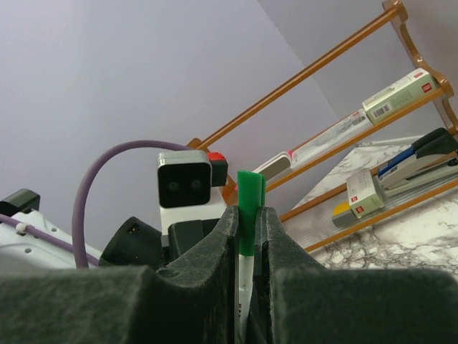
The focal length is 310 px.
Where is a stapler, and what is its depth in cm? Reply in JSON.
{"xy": [434, 158], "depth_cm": 53.3}
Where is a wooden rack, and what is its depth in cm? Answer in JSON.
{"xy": [435, 188], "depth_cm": 52.0}
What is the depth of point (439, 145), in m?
0.529
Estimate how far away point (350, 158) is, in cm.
87.9
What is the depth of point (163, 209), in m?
0.246
